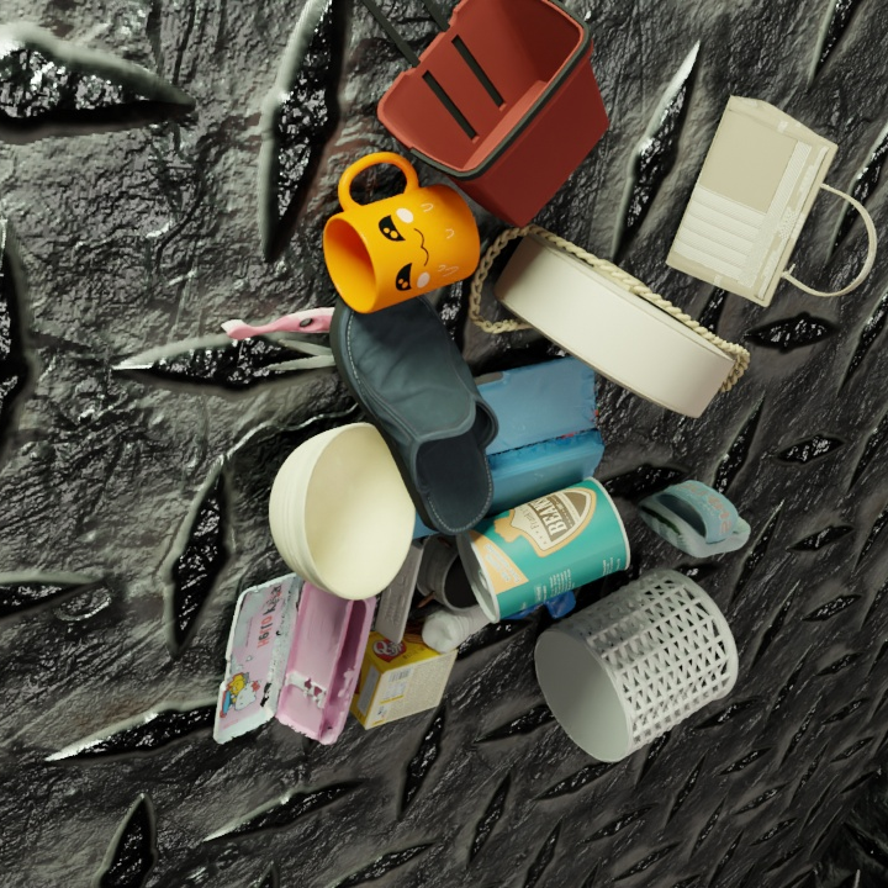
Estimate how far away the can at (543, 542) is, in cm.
112.1
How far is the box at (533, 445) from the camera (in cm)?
109.4
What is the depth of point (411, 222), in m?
0.84
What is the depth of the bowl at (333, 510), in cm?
98.3
